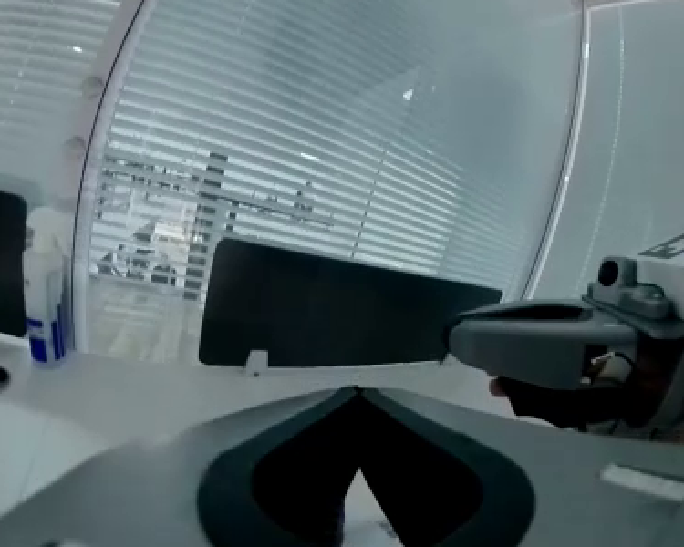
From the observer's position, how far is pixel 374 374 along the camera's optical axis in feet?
2.073

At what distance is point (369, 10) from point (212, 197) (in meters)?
0.464

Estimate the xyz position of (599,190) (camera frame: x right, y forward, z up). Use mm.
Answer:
(859, 678, 269)

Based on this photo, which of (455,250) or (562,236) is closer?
(455,250)

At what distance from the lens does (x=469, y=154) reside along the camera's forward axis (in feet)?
1.939

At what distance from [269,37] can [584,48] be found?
120.6 cm

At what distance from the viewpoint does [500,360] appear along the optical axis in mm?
127

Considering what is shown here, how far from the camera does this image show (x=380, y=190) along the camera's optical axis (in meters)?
0.539

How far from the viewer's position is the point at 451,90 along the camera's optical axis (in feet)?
1.691

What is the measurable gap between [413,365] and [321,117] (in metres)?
0.643

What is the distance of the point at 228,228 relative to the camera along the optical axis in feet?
1.490

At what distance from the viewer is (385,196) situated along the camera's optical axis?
1.794ft

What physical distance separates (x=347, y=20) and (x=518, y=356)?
58.3 centimetres

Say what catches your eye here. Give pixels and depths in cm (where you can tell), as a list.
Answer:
- spray bottle [46,296]
- black screen [323,314]: 54.5 cm

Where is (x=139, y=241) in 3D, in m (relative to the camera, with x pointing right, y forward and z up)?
(-0.336, 0.401, 0.048)

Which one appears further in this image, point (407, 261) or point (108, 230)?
point (407, 261)

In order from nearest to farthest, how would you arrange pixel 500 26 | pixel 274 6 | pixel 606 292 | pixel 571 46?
1. pixel 606 292
2. pixel 274 6
3. pixel 500 26
4. pixel 571 46

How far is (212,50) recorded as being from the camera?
33.9 cm
